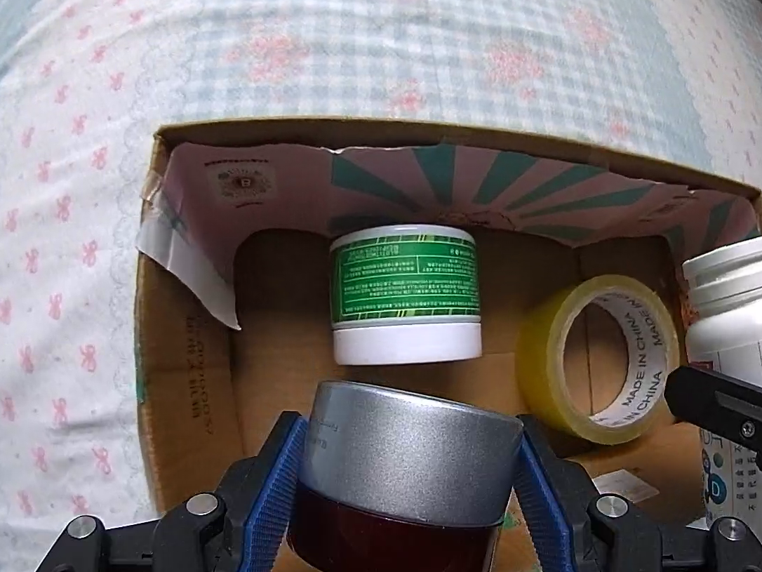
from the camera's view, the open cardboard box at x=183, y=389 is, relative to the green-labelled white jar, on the left.
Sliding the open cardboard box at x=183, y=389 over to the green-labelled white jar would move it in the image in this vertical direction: up.
